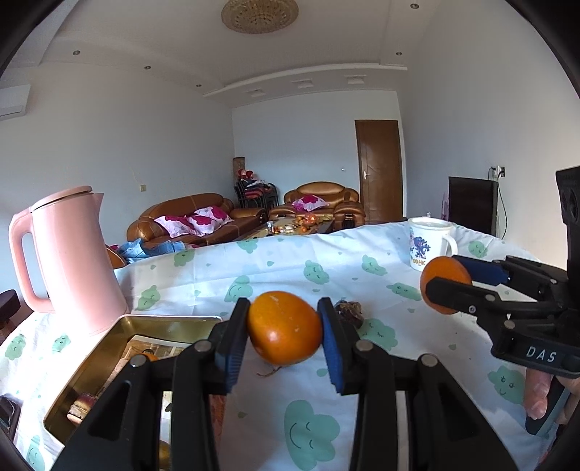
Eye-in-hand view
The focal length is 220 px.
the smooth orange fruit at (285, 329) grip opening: 0.033 m.
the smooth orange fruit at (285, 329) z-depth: 0.090 m.
